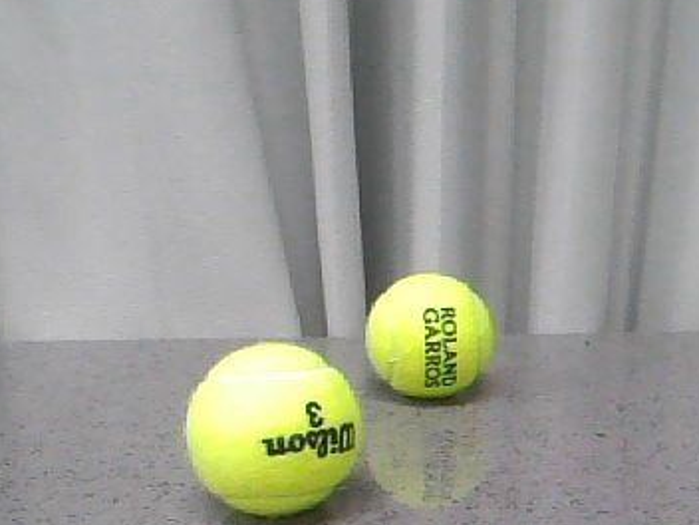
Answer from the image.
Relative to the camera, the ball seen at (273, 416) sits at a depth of 353 mm.
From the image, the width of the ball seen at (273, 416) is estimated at 65 mm.
